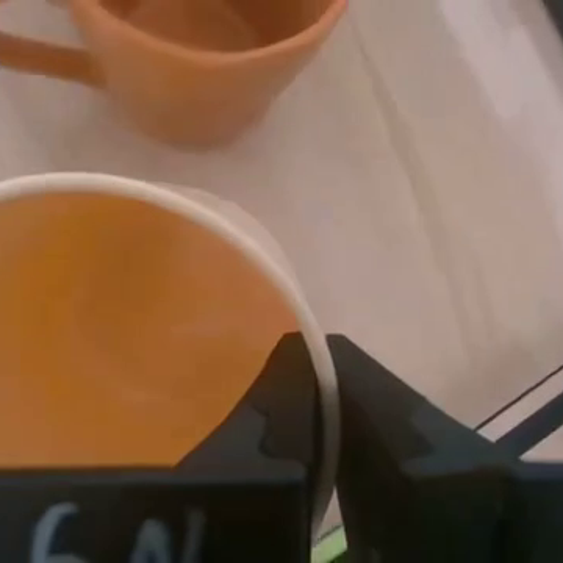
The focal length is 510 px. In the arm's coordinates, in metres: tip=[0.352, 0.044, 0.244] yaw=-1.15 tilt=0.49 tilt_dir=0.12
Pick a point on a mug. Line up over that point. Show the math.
Mug: pixel (71, 315)
Going straight down, the gripper lands at: (229, 349)
Gap right in the picture: about -0.062 m
Gap up in the picture: about 0.013 m
Picture right, in the arm's axes = (cos(yaw), sin(yaw)) = (cos(-1.15), sin(-1.15)) = (0.408, -0.913)
Picture up, in the arm's axes = (-sin(yaw), cos(yaw)) = (0.913, 0.408)
Move = gap right * picture right + gap up * picture up = -0.062 * (0.408, -0.913) + 0.013 * (0.913, 0.408) = (-0.013, 0.062) m
Target = tip + move = (0.352, 0.044) + (-0.013, 0.062) = (0.339, 0.106) m
Length of the move = sqrt((-0.013)^2 + 0.062^2) = 0.063 m
Lined up before moving (within 0.02 m)? 0.063 >= 0.02, so no
